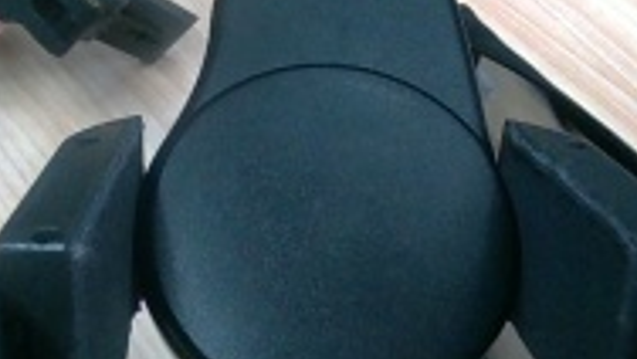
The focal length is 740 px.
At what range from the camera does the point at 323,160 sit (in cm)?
9.4

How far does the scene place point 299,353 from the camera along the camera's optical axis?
0.291 ft

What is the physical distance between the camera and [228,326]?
0.09 metres

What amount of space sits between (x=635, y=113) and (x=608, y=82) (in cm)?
1.7

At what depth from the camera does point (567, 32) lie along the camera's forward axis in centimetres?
32.9

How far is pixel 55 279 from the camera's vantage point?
69 mm

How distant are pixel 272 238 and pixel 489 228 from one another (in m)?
0.03

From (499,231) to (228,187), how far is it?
0.113 feet

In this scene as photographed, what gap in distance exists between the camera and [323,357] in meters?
0.09

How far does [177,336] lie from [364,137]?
0.03 metres

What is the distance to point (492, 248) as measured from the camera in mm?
95

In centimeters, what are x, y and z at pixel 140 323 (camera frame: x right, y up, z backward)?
(-5.3, -4.3, -21.7)

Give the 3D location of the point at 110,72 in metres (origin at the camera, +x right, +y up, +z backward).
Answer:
(-0.078, 0.040, -0.268)

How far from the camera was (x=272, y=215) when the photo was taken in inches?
3.61

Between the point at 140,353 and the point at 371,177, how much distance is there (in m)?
0.14

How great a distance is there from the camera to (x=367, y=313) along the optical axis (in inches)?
3.56

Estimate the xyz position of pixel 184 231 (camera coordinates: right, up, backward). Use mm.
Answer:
(-17, -7, -91)

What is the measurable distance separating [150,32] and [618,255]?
20.5 centimetres
